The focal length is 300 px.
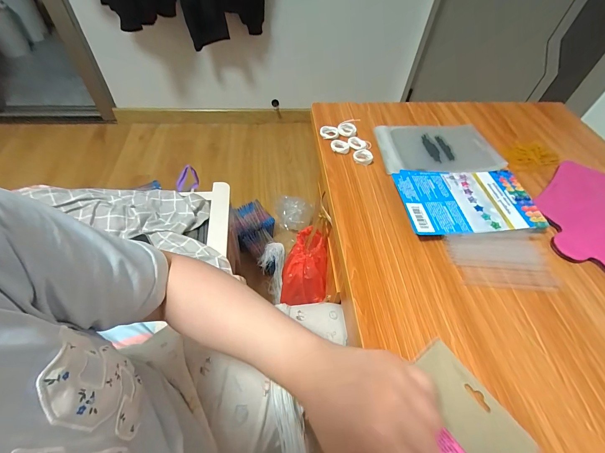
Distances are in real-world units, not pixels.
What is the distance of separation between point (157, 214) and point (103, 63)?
47.19 inches

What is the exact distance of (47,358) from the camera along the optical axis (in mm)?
215

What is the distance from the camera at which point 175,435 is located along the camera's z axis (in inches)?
13.27

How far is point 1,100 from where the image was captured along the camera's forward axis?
71.12 inches

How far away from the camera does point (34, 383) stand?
206mm

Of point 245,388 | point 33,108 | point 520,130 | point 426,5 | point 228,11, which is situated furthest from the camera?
point 33,108

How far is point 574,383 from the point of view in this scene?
0.302m

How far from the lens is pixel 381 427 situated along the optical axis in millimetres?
210

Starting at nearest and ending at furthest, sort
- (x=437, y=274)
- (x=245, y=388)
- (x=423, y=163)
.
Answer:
(x=437, y=274), (x=245, y=388), (x=423, y=163)

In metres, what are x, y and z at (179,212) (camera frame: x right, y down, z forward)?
(-0.341, -0.040, 0.834)

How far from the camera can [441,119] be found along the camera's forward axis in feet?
2.149

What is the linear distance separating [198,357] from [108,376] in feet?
0.668

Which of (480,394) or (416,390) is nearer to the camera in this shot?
(416,390)

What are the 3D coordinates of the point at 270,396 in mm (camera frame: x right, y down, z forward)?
(-47, 255, 447)

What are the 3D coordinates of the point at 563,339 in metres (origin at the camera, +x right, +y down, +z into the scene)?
(0.287, 0.125, 0.329)

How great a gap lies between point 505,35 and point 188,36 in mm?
1229

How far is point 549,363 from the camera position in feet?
1.029

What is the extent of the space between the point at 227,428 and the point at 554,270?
498mm

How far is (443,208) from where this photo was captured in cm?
42.5

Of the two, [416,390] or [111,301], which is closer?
[416,390]

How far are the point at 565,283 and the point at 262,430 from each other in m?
0.459

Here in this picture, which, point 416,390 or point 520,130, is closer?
point 416,390

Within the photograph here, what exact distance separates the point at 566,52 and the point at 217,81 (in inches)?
59.22
